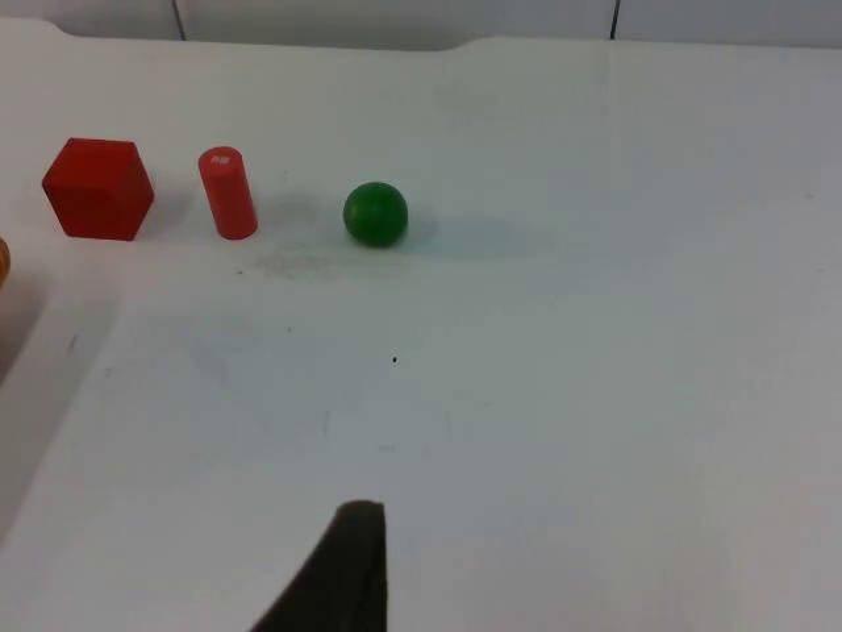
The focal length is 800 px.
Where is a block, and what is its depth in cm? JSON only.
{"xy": [98, 187], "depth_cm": 52.9}
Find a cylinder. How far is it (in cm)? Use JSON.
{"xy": [220, 163], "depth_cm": 52.5}
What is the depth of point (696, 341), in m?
0.499
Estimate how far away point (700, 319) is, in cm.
51.1
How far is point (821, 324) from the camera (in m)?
0.506
